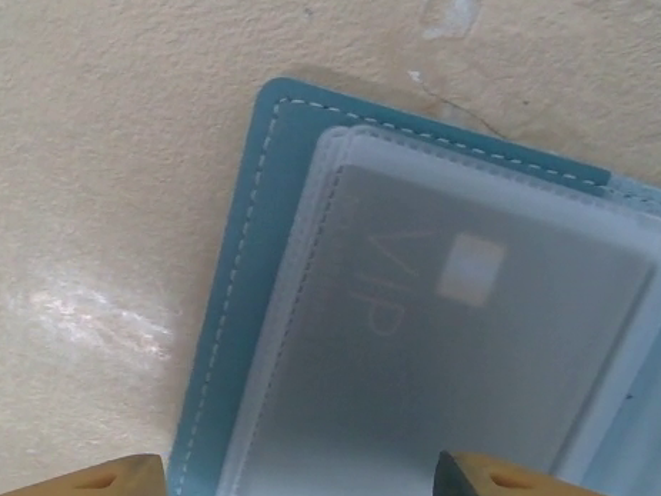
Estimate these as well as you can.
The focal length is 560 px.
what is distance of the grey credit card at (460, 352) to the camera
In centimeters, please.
Somewhere near 9.9 centimeters.
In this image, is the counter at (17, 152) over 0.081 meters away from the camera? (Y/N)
Y
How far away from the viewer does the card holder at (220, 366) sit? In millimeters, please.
Depth: 104 millimeters.
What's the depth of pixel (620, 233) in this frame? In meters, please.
Approximately 0.095 meters.
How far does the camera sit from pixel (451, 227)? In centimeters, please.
Around 9.5 centimeters.
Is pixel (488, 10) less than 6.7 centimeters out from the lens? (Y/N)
N
